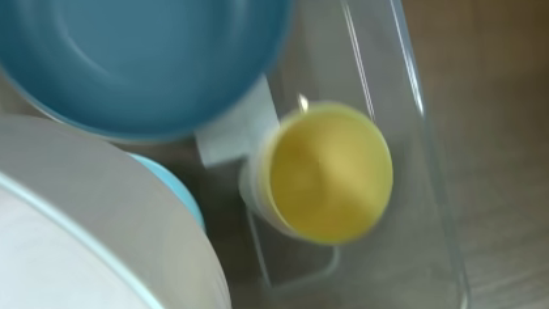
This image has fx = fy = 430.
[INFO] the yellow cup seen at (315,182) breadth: 0.078 m
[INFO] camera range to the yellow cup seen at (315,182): 0.251 m
